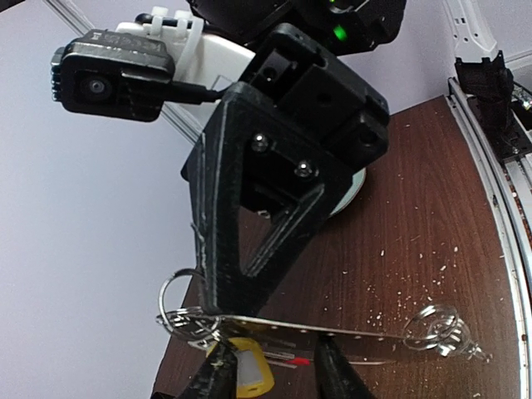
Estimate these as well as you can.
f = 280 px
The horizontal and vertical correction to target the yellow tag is 0.3 inches to the left and 0.3 inches down.
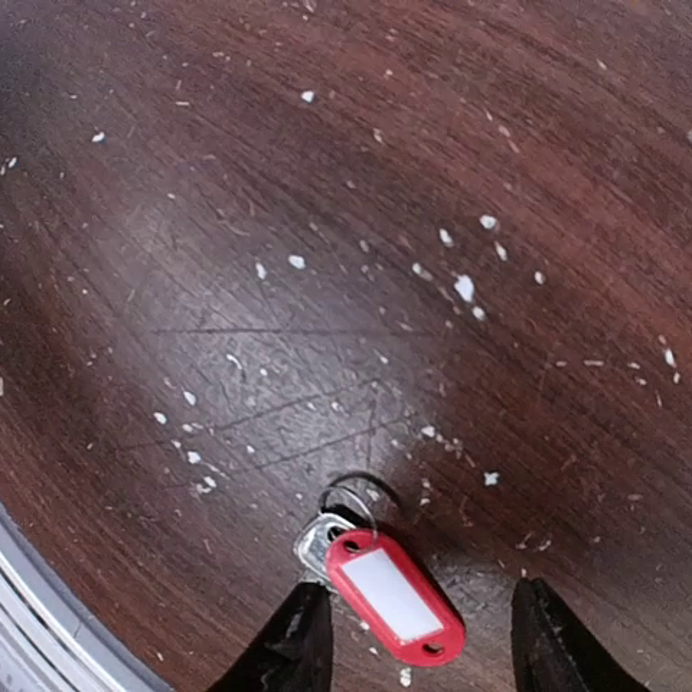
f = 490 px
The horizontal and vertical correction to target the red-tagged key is 0.1 inches to the left and 0.9 inches down.
